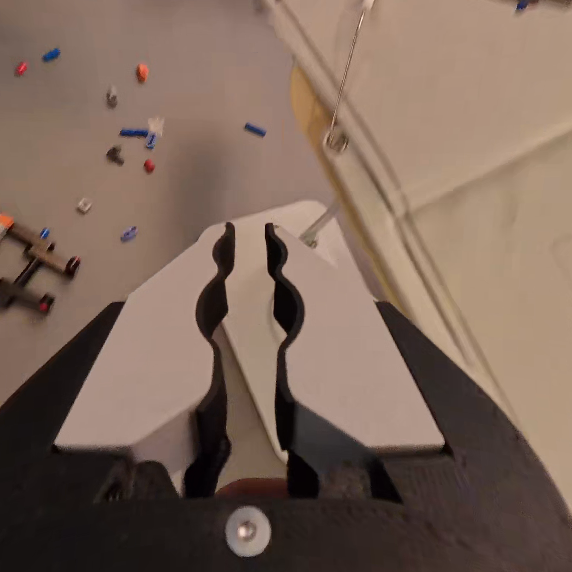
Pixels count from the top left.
Find the depth of the open instruction booklet @ (489, 102).
=> 18.3 centimetres.
Depth estimate for the spot at (203, 140), please.
=> Roughly 37.4 centimetres.
Estimate the extra distance from the camera to the spot at (286, 133) compared with the spot at (403, 327).
=> 34.2 centimetres.
Less than 40 centimetres from the camera: is that where the spot at (405, 56) is? Answer yes or no.
=> yes
Between the spot at (502, 530) and the spot at (17, 328), which is nearer the lens?
=> It looks like the spot at (502, 530) is nearer.
